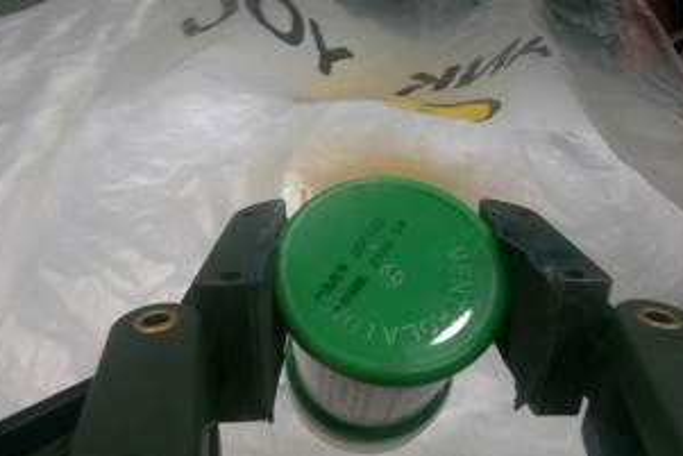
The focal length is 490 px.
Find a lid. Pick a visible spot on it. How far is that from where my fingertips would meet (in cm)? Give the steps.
Where the fingertips would meet: pixel (378, 251), depth ≈ 10.8 cm
Lid: pixel (391, 286), depth ≈ 7.3 cm
Forward = object depth − fingertip depth = 7.3 − 10.8 = -3.5 cm
Right of the fingertips ≈ 0.0 cm
Down from the fingertips ≈ 0.7 cm
Total distance = √(forward² + right² + down²) = √((-3.5)² + 0.0² + 0.7²) = 3.6 cm
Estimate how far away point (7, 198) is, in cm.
25.8
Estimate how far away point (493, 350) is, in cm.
22.7
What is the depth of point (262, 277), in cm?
6.8
